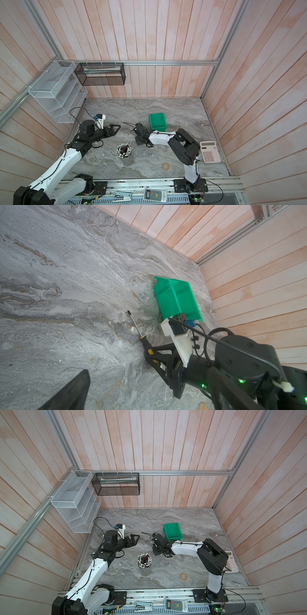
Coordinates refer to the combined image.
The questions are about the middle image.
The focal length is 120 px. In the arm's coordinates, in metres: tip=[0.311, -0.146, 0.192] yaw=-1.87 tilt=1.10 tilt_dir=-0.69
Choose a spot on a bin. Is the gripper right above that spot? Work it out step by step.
Bin: pixel (167, 300)
Where the gripper would land: (88, 376)
Error right in the image ≈ 0.178 m
Error up in the image ≈ 0.197 m
Image right, in the arm's axes = (cos(yaw), sin(yaw)) = (cos(-1.87), sin(-1.87)) = (-0.295, -0.956)
Image up, in the arm's axes = (-sin(yaw), cos(yaw)) = (0.956, -0.295)
Move = error right × image right + error up × image up = 0.178 × (-0.295, -0.956) + 0.197 × (0.956, -0.295) = (0.136, -0.228) m
Target = tip + move = (0.311, -0.146) + (0.136, -0.228) = (0.447, -0.374) m
Length of the move = √(0.136² + (-0.228)²) = 0.265 m
Lined up (within 0.02 m)? 0.265 ≥ 0.02, so no
